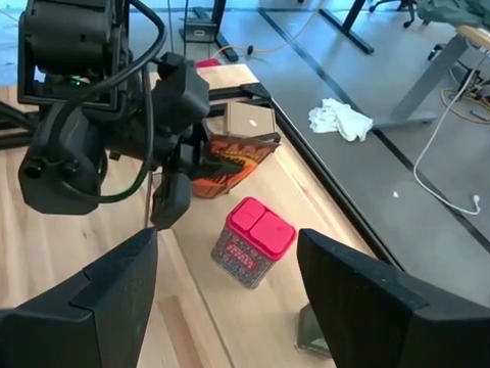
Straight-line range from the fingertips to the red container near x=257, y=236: 0.216 m.
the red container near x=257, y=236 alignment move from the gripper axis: 0.046 m to the right; 0.101 m down.
